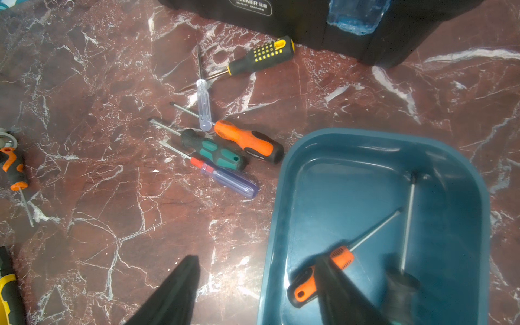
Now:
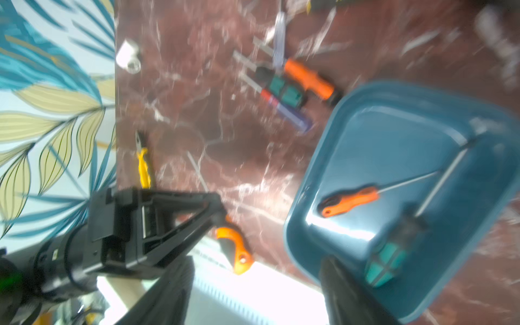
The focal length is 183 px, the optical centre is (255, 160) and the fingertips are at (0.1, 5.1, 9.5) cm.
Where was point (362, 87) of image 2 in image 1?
[305, 138]
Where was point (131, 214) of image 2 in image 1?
out of view
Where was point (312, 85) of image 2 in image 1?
[249, 145]
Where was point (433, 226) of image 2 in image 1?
[420, 277]
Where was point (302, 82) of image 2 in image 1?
[237, 142]
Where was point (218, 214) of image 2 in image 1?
out of view
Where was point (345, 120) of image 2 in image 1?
[293, 176]
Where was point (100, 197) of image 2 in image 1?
out of view
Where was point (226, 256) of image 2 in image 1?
out of view
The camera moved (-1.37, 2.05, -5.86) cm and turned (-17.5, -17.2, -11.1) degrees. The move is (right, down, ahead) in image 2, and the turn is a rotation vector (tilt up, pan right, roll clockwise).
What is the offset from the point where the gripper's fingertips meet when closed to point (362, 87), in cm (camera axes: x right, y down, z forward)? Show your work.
Match in image 1: (305, 138)
Lens distortion: small
With the camera's turn undone = (305, 138) rotated by (17.5, 17.2, 11.1) degrees = (390, 88)
Parallax in x = 390 - 362 = 28 px
Pixels from centre = 390 - 255 = 135 px
Depth = (focal length · move right - pixels from centre · move ahead) / parallax = (183 · (-1.37) - 135 · (-5.86)) / 28 = (-250.71 - (-791.1)) / 28 = 540.39 / 28 = 19.3 cm
Right of the camera ≈ 11.3 cm
Down from the camera ≈ -7.1 cm
From the fingertips = (right, down, depth) - fingertips = (11.3, -7.1, 19.3) - (0.1, 5.1, 9.5) = (11.2, -12.2, 9.8) cm
Between the fingers? no
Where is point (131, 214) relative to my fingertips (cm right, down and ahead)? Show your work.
Match in image 1: out of view, so can't triangulate
Estimated depth ≈ 17.0 cm
Right of the camera ≈ -11.6 cm
Down from the camera ≈ 4.7 cm
From the fingertips = (right, down, depth) - fingertips = (-11.6, 4.7, 17.0) - (0.1, 5.1, 9.5) = (-11.7, -0.4, 7.5) cm
Between the fingers? no
